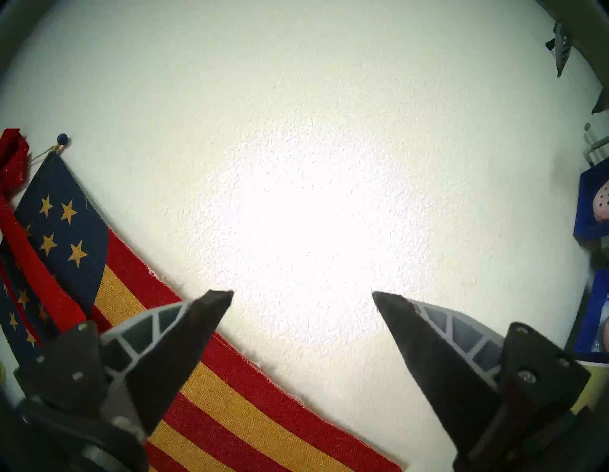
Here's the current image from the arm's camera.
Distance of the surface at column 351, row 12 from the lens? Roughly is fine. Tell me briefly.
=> It's 36 centimeters away.
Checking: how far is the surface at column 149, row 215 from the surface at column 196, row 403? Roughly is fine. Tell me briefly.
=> About 24 centimeters.
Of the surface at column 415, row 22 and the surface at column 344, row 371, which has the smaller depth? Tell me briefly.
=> The surface at column 344, row 371, it seems.
